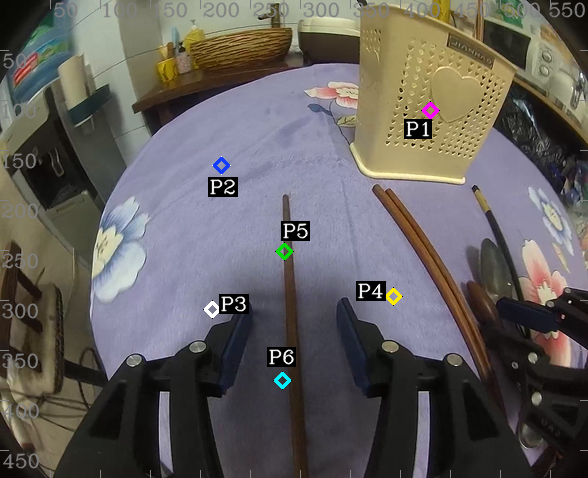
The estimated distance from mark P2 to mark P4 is 19 centimetres.
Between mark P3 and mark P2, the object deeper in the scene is mark P2.
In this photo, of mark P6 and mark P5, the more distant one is mark P5.
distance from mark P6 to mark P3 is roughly 6 centimetres
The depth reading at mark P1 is 13 centimetres.
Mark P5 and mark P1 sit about 16 centimetres from each other.
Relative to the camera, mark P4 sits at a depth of 13 centimetres.
